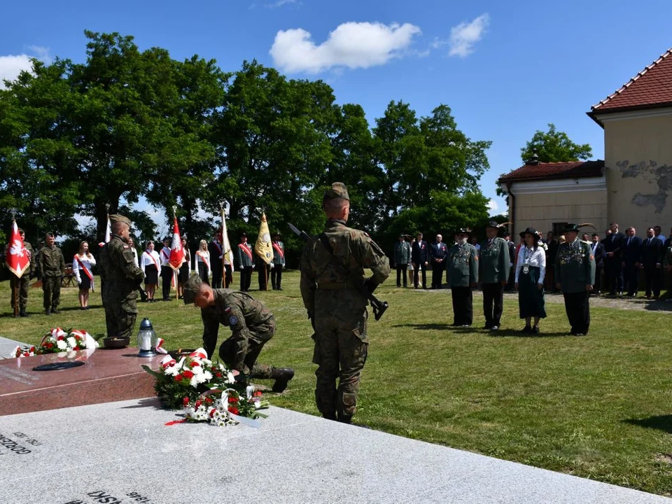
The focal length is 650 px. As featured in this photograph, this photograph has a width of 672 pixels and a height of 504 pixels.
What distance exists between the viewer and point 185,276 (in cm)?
2189

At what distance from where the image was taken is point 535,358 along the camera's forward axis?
9.05 meters

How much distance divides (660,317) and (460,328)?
4.34 metres

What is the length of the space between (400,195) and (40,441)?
52207 millimetres

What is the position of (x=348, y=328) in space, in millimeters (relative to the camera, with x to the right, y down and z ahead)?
(105, 655, 5597)

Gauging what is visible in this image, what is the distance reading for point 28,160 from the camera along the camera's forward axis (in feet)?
108

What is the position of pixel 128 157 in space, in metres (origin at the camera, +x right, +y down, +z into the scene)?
(-11.42, -5.22, 36.14)

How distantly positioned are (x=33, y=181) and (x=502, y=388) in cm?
3071

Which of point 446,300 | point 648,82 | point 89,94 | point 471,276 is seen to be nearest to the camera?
point 471,276

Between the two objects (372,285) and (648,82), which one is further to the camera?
(648,82)

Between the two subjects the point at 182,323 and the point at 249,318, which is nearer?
the point at 249,318

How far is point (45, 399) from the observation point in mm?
5520

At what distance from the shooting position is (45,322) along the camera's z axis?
14814mm

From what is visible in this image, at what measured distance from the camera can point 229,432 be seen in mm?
4848

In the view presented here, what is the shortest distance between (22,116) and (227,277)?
17014 mm

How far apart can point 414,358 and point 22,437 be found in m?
5.79

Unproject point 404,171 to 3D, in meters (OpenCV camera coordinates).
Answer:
(5.67, -6.65, 54.26)

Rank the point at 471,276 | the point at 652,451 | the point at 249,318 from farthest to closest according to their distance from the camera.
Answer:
1. the point at 471,276
2. the point at 249,318
3. the point at 652,451

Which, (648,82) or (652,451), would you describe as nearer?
(652,451)

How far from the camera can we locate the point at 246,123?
42.7 meters

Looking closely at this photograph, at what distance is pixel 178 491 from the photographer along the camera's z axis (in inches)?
140

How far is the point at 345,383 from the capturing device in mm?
5617

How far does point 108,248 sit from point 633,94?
2096 centimetres
